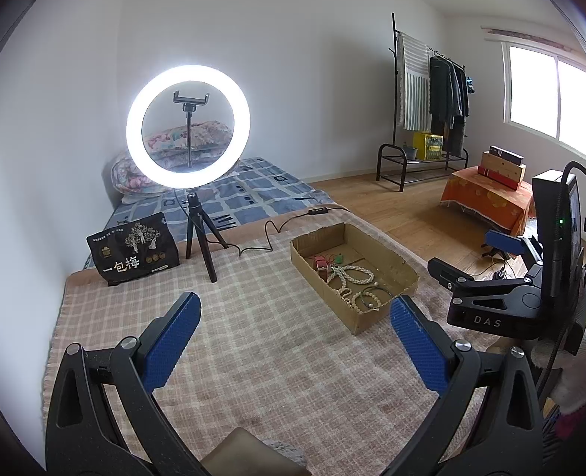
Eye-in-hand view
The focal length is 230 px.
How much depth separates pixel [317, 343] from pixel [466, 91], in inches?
46
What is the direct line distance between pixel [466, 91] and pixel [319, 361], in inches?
110
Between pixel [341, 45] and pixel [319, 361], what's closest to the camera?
pixel [319, 361]
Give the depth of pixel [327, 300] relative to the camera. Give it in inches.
17
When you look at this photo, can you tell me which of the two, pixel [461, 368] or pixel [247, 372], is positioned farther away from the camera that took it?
pixel [247, 372]
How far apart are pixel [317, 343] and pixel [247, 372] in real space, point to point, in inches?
5
